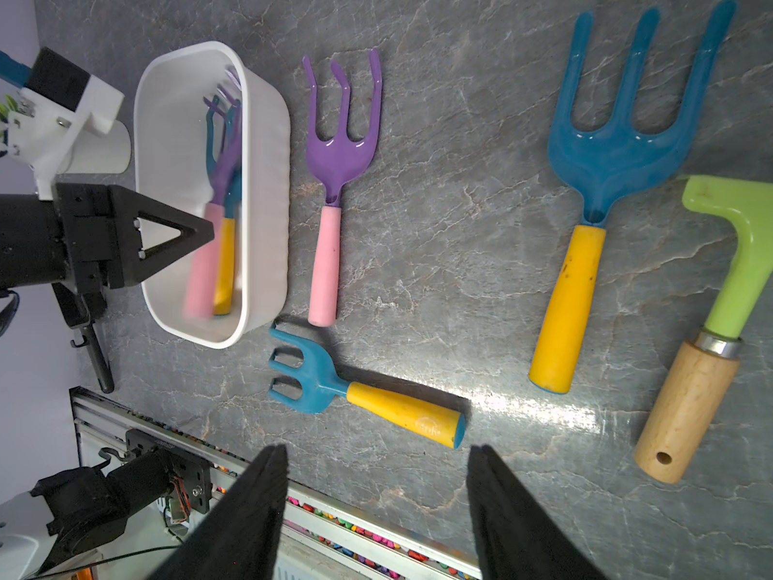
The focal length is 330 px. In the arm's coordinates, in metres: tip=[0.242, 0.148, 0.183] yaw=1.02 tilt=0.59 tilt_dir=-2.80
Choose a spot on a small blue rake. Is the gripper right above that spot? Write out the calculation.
Small blue rake: at (403, 410)
Spot straight below the gripper: (481, 330)
Gap right in the picture: about -0.055 m
Gap up in the picture: about -0.065 m
Picture right, in the arm's axes = (cos(yaw), sin(yaw)) = (cos(1.02), sin(1.02)) = (0.523, 0.852)
Picture up, in the arm's axes = (-sin(yaw), cos(yaw)) = (-0.852, 0.523)
Move = gap right * picture right + gap up * picture up = -0.055 * (0.523, 0.852) + (-0.065) * (-0.852, 0.523) = (0.027, -0.081) m
New position = tip + move = (0.242, 0.148) + (0.027, -0.081) = (0.269, 0.067) m
Length of the move = sqrt(0.027^2 + (-0.081)^2) = 0.085 m
Lined up (within 0.02 m)? 0.085 >= 0.02, so no
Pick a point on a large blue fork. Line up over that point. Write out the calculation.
Large blue fork: at (609, 150)
Spot straight below the gripper: (481, 330)
Gap right in the picture: about 0.072 m
Gap up in the picture: about 0.116 m
Picture right, in the arm's axes = (cos(yaw), sin(yaw)) = (cos(1.02), sin(1.02)) = (0.523, 0.852)
Picture up, in the arm's axes = (-sin(yaw), cos(yaw)) = (-0.852, 0.523)
Move = gap right * picture right + gap up * picture up = 0.072 * (0.523, 0.852) + 0.116 * (-0.852, 0.523) = (-0.061, 0.122) m
New position = tip + move = (0.242, 0.148) + (-0.061, 0.122) = (0.181, 0.270) m
Length of the move = sqrt((-0.061)^2 + 0.122^2) = 0.136 m
Lined up already (within 0.02 m)? 0.136 >= 0.02, so no
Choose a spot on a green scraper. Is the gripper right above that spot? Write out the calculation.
Green scraper: at (751, 235)
Spot straight below the gripper: (481, 330)
Gap right in the picture: about 0.128 m
Gap up in the picture: about 0.067 m
Picture right, in the arm's axes = (cos(yaw), sin(yaw)) = (cos(1.02), sin(1.02)) = (0.523, 0.852)
Picture up, in the arm's axes = (-sin(yaw), cos(yaw)) = (-0.852, 0.523)
Move = gap right * picture right + gap up * picture up = 0.128 * (0.523, 0.852) + 0.067 * (-0.852, 0.523) = (0.010, 0.144) m
New position = tip + move = (0.242, 0.148) + (0.010, 0.144) = (0.252, 0.292) m
Length of the move = sqrt(0.010^2 + 0.144^2) = 0.144 m
Lined up (within 0.02 m)? 0.144 >= 0.02, so no
